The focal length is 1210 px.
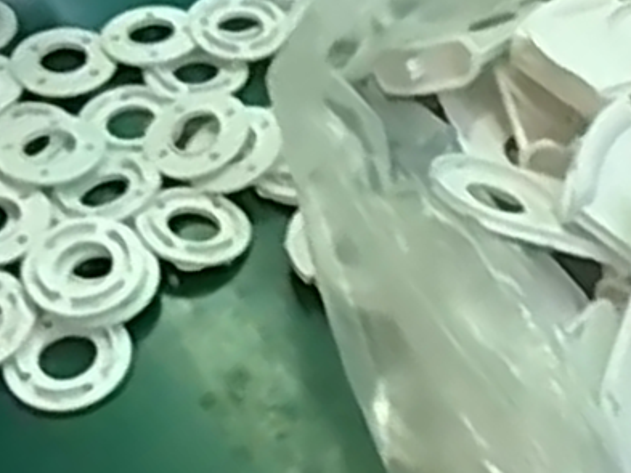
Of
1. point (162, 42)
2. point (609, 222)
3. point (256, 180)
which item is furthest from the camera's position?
point (162, 42)

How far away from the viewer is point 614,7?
50.3 centimetres

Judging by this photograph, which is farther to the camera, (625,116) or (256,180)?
(256,180)

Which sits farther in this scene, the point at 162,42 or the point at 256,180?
the point at 162,42

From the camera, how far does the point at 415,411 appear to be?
1.388ft

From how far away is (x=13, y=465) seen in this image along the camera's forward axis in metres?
0.42

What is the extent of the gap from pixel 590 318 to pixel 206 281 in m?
0.15

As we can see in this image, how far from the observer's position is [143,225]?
47.8cm

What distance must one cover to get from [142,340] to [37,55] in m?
0.17

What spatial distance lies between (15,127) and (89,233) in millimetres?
80

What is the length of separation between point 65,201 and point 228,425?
0.409ft

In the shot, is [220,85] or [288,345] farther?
[220,85]

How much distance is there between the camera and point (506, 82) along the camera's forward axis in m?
0.51

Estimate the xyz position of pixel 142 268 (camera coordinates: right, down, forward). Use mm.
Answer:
(-65, 12, 459)

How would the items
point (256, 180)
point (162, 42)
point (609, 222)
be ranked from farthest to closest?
point (162, 42) → point (256, 180) → point (609, 222)

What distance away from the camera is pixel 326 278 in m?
0.40

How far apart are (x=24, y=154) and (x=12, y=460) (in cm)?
13.7

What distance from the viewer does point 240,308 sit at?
47.0cm

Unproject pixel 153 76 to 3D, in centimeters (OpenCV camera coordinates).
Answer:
(-7.2, -7.2, 54.1)

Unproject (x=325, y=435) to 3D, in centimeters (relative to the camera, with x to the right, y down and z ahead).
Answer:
(0.4, 7.1, 43.4)

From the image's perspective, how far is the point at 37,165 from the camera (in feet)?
1.65

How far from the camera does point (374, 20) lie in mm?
531

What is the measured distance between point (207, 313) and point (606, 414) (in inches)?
6.43
